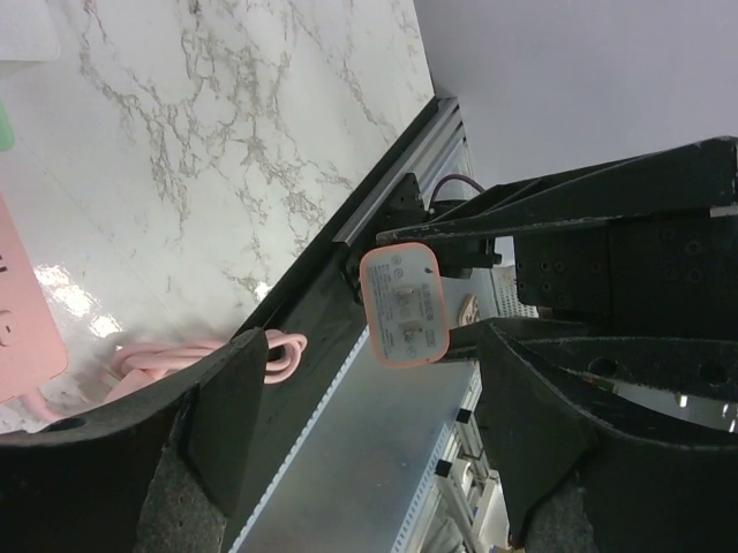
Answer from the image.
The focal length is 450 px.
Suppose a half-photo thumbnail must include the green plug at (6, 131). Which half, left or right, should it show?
left

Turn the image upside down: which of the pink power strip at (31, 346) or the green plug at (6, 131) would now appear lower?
the green plug

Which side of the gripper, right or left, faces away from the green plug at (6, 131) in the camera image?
right

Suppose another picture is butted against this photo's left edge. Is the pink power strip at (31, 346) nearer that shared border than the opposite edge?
yes

